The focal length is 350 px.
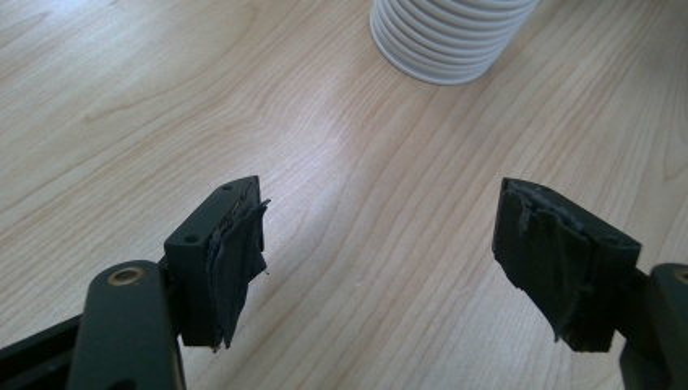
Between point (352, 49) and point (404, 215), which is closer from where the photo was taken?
point (404, 215)

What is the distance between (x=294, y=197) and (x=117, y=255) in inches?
2.74

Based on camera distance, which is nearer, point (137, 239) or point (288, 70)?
point (137, 239)

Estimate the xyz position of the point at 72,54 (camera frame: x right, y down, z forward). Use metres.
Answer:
(-0.122, -0.063, 0.157)

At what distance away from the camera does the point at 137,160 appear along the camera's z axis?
0.474ft

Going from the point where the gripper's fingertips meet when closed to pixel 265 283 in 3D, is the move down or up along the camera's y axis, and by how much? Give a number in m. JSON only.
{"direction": "down", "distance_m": 0.032}

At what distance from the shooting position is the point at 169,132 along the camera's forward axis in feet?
0.495

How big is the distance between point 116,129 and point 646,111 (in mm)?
273

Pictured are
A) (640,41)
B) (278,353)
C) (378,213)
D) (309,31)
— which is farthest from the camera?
(640,41)

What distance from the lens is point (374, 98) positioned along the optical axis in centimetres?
17.3

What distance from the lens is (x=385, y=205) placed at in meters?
0.154

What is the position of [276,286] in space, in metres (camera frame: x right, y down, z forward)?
(-0.026, 0.035, 0.135)

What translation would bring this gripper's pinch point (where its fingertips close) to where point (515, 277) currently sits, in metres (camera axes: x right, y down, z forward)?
(0.036, 0.020, -0.018)

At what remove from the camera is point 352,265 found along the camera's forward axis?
0.468 ft

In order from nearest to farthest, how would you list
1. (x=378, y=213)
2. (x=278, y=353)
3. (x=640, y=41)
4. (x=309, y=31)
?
(x=278, y=353)
(x=378, y=213)
(x=309, y=31)
(x=640, y=41)

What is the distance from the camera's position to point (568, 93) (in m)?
0.194

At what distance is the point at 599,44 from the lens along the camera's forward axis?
8.29 inches

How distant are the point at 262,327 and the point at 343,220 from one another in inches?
2.05

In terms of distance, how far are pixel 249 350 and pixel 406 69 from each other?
0.146 m

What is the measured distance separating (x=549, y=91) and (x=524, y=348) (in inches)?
5.30

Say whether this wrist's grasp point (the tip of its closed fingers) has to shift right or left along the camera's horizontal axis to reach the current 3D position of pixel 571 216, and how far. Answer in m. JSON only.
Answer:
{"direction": "right", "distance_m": 0.040}

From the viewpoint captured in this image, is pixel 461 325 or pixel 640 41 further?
pixel 640 41

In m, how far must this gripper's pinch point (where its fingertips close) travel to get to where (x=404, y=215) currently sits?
0.046

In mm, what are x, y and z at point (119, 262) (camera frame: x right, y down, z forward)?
(-84, 25, 130)

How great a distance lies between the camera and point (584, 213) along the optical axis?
7.8 centimetres

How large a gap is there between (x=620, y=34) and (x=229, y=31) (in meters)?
0.233

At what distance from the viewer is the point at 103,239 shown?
0.132 meters
